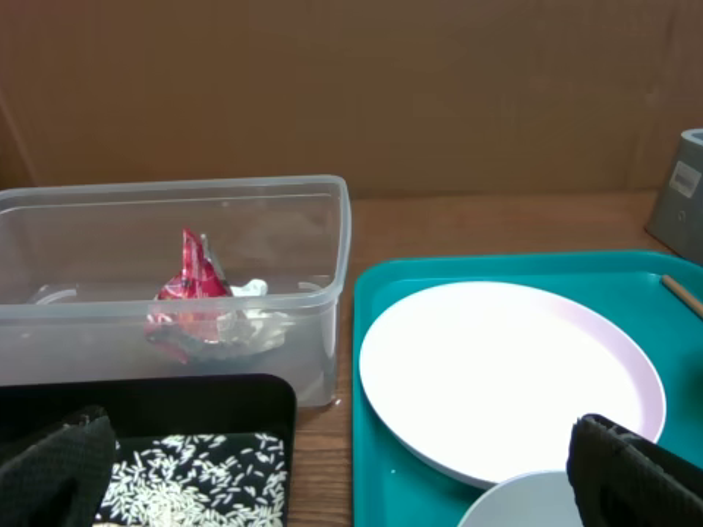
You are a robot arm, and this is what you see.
### I'm aiming for the white plate @ 494,359: left or right from here?
right

### What advance is still needed to bring the fingertips level with the white plate @ 494,359? Use cm.
20.4 centimetres

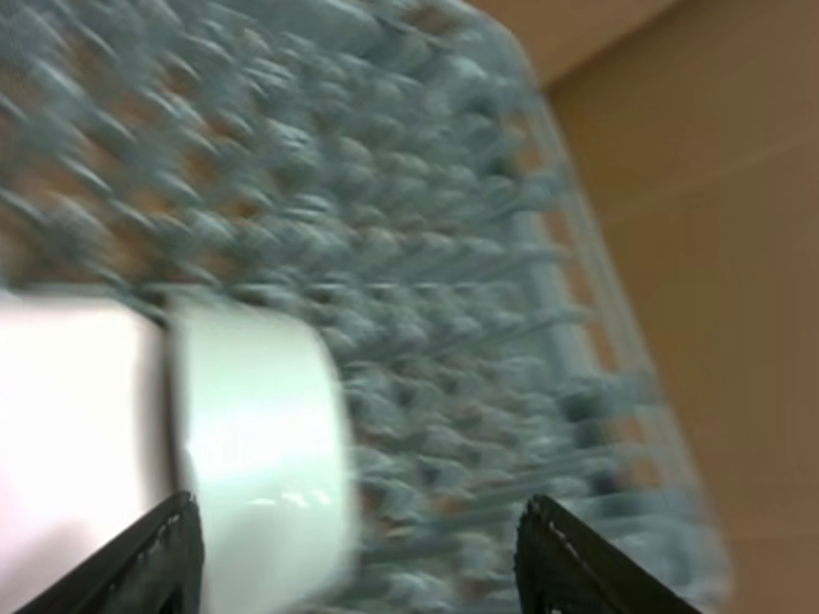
### I'm aiming for the dish rack @ 262,140: left or right from here?
left

### What advance is still needed to bring the fingertips level with the dish rack @ 262,140? Use cm.
31.9 centimetres

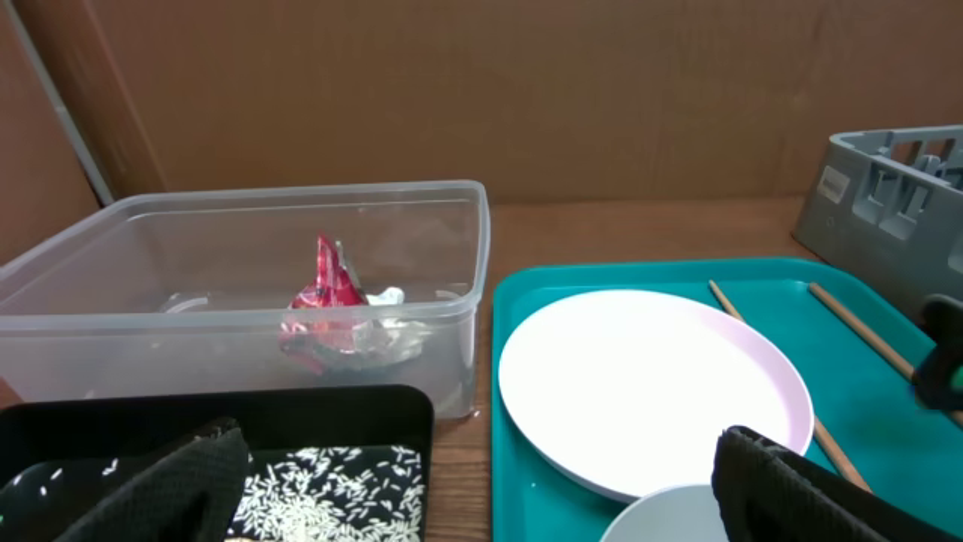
### I'm aiming for the white bowl @ 673,517: left or right from here?
right

### What advance is still needed to bring the fingertips level with the white bowl @ 673,517? Use cm.
7.4 centimetres

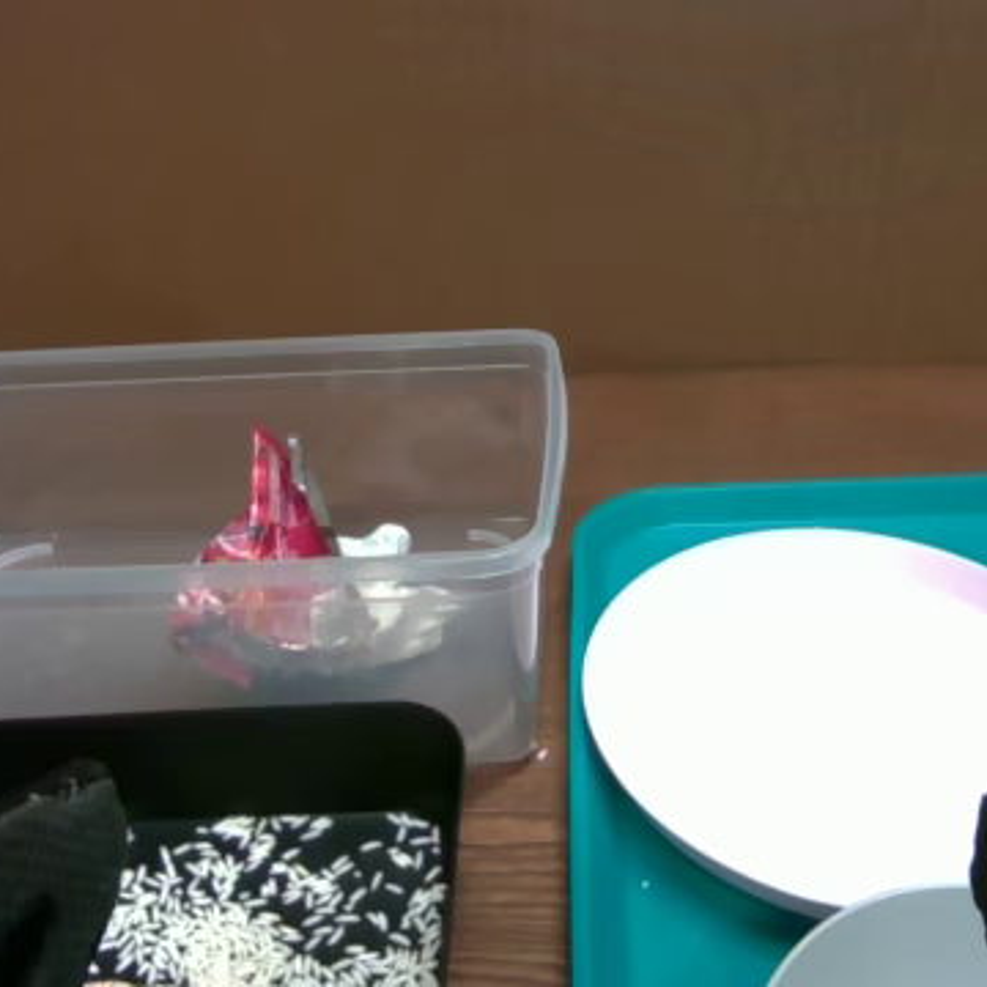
### I'm aiming for the white plate @ 834,673: left or right from here?
right

### What advance is still needed to bring the fingertips level with the white plate @ 834,673? Use cm.
20.5 centimetres

